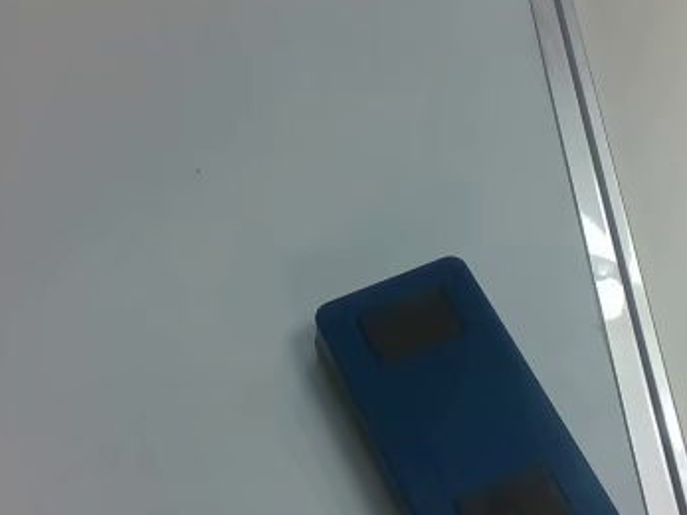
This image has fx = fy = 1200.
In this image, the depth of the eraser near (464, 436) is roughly 36.2 cm.
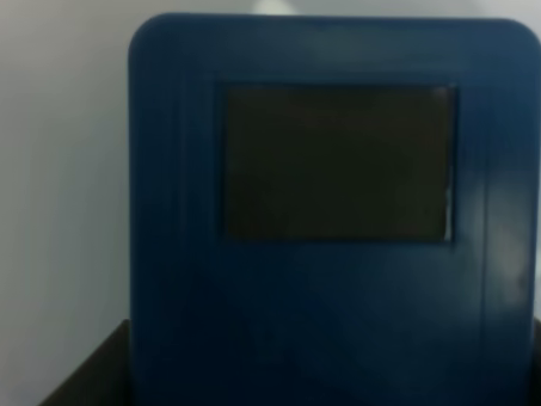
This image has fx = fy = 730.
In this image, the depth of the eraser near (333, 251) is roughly 9.6 cm.
